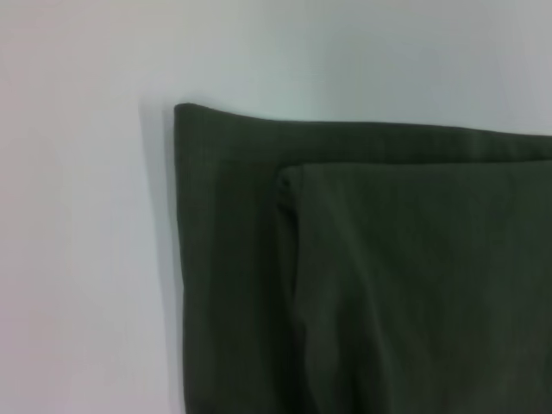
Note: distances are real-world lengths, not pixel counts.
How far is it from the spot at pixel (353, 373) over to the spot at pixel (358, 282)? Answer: 3.4 centimeters
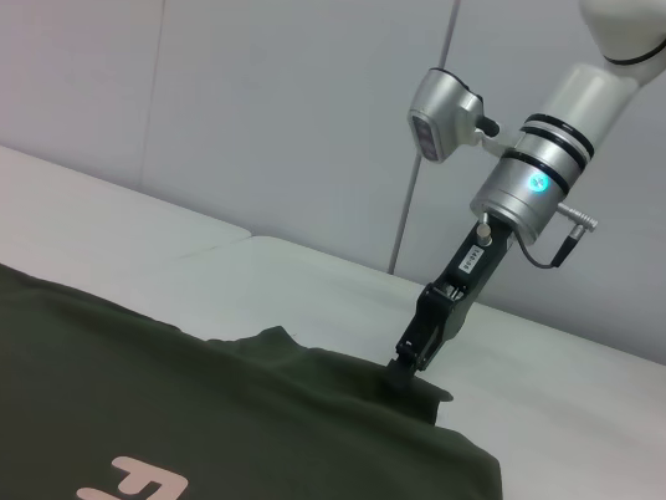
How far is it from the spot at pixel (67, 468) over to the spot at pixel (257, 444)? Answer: 11.4 centimeters
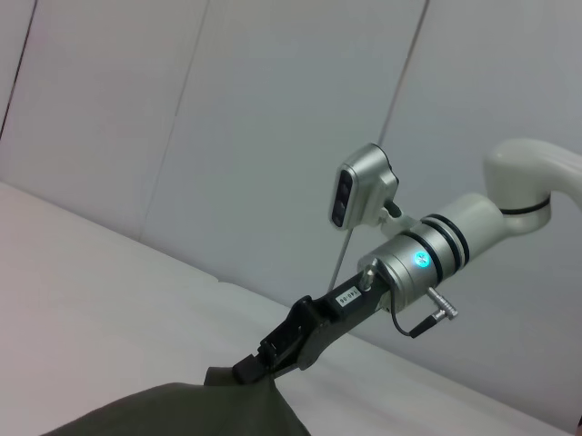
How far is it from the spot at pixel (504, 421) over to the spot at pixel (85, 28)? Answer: 91.9 centimeters
